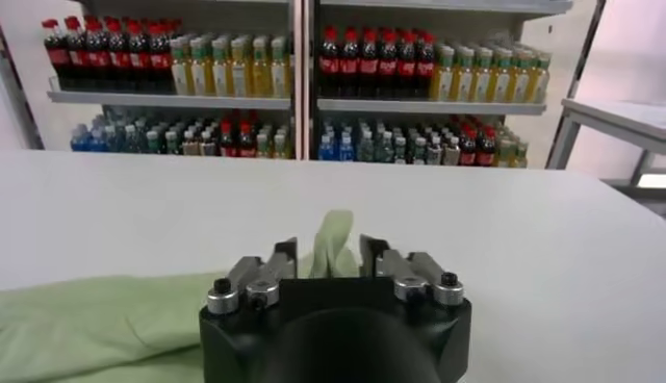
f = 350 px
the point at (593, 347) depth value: 245mm
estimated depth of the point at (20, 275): 285mm
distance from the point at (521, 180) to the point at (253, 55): 1121mm
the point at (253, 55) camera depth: 1309mm
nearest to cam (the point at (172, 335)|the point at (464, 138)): The point at (172, 335)
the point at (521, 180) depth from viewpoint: 503mm
